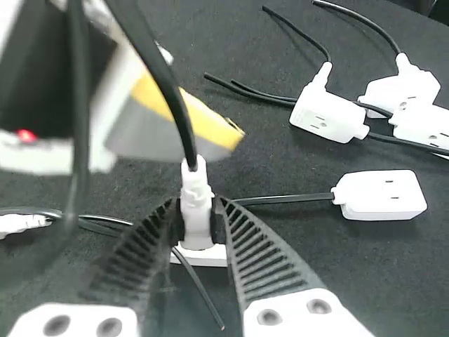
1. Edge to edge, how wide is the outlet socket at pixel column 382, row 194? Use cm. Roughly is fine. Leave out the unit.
3
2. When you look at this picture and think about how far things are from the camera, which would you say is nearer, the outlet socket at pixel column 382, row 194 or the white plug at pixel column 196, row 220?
white plug
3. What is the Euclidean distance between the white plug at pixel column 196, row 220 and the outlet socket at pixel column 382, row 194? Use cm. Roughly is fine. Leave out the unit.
14
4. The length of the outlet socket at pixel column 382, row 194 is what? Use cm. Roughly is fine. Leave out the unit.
5
